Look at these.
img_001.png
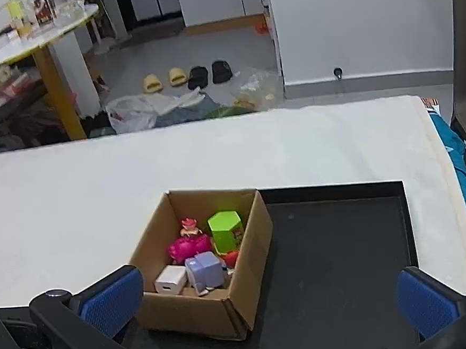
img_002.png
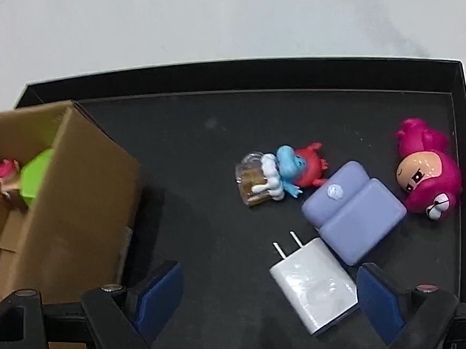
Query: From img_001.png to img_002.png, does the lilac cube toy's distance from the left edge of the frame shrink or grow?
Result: grow
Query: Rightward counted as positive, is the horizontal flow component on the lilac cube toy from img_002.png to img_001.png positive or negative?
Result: negative
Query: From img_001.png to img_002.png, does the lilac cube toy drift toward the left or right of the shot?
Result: right
